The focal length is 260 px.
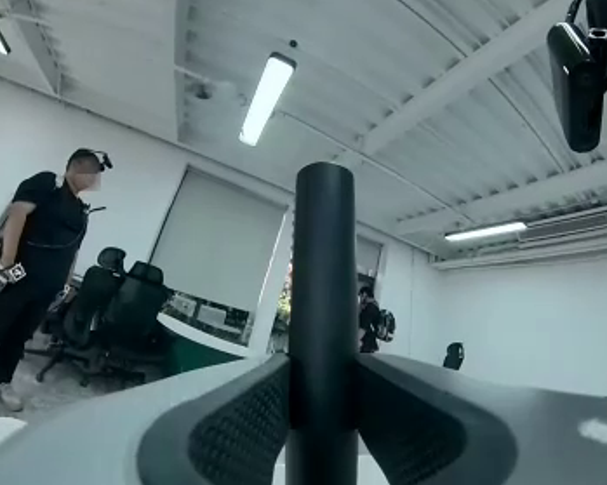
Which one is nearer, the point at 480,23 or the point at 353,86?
the point at 480,23

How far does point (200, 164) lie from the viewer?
125.47 inches

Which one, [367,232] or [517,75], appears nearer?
[517,75]

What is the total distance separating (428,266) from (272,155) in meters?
3.29

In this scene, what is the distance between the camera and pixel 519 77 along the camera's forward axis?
1203 millimetres

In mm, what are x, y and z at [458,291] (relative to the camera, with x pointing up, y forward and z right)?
(-849, 4013, 2615)

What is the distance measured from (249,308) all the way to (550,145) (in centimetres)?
365.8

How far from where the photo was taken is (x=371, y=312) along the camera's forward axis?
10.815ft

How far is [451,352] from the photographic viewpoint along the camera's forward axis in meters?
2.62

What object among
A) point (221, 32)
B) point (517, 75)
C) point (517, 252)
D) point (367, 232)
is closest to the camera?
point (517, 75)

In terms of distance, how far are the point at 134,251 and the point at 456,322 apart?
4771 mm

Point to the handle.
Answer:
(326, 310)

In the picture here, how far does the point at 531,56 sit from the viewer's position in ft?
3.40

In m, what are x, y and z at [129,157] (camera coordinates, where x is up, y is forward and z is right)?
(1.022, 2.804, -2.136)

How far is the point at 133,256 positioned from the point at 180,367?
142.6 cm

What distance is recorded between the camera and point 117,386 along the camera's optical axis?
5.789 feet

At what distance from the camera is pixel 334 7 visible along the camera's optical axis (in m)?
1.21

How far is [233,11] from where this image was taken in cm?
136.1
